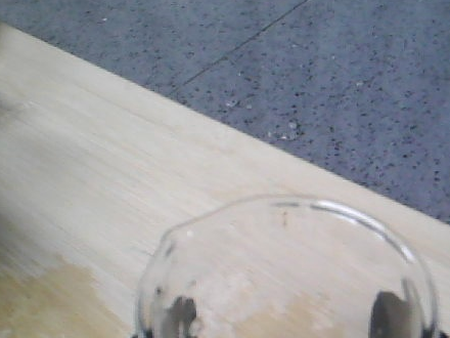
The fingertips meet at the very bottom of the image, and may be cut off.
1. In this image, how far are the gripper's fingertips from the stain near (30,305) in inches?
Close to 3.5 inches.
